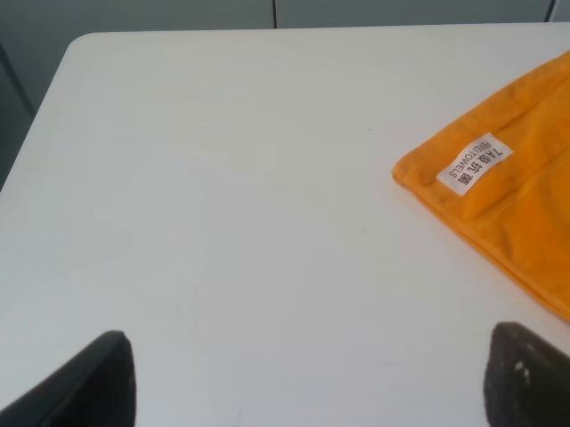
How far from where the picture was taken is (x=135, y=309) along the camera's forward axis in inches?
16.45

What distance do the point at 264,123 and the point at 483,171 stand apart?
215mm

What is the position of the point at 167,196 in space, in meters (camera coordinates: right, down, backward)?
(-0.106, -0.013, -0.491)

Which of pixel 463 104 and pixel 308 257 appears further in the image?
pixel 463 104

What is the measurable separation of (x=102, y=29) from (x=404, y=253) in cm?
57.6

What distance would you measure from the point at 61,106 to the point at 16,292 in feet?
0.743

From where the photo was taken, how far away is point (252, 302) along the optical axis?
420 mm

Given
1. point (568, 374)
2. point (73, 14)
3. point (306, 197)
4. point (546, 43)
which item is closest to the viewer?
point (568, 374)

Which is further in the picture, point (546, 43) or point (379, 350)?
point (546, 43)

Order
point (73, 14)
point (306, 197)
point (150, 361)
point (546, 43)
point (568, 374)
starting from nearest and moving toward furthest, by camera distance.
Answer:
point (568, 374) < point (150, 361) < point (306, 197) < point (546, 43) < point (73, 14)

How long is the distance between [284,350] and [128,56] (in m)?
0.406

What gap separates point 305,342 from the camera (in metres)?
0.397

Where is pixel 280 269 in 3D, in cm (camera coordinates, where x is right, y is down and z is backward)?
(-0.4, 4.8, -43.9)

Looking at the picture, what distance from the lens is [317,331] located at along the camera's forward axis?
1.324ft

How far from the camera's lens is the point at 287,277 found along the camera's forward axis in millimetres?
433

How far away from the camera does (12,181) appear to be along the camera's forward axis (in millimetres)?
505

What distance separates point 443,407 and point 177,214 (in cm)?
26.2

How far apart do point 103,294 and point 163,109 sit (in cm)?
22.2

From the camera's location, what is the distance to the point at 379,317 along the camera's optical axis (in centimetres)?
41.0

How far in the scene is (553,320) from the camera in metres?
0.406

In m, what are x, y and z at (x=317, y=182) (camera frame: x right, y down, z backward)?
(0.030, -0.026, -0.498)

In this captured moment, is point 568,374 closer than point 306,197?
Yes

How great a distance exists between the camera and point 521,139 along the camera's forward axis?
50.5cm
